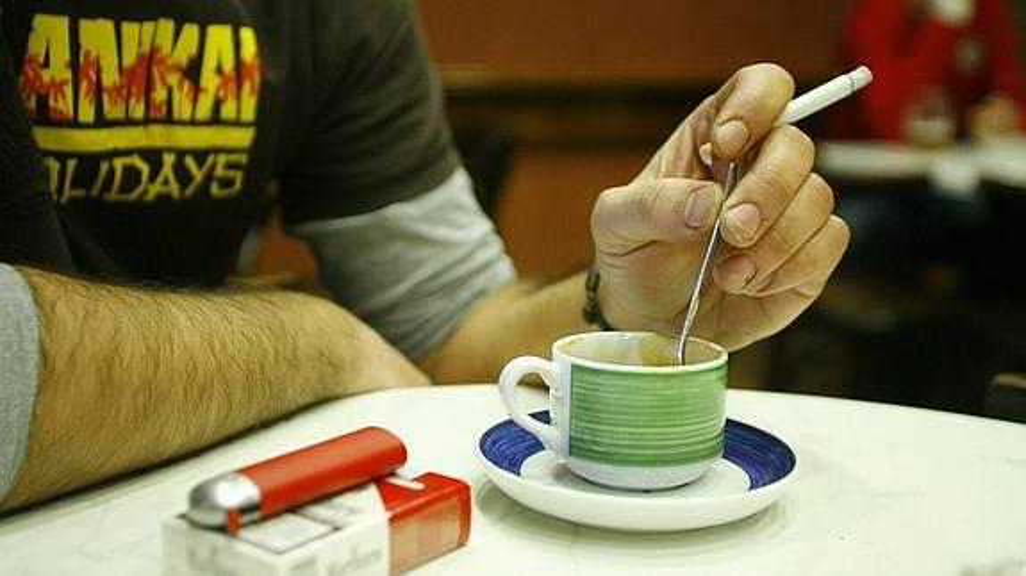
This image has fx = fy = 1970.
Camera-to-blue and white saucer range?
About 677 mm
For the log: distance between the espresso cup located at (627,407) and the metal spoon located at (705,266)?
About 117 mm
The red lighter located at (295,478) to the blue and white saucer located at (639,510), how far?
About 121 mm
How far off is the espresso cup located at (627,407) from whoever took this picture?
About 696 mm
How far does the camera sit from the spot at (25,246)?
About 844 mm
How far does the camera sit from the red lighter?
About 640 mm
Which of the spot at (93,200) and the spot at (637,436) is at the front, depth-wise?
The spot at (637,436)
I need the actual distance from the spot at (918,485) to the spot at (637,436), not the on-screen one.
About 130 mm
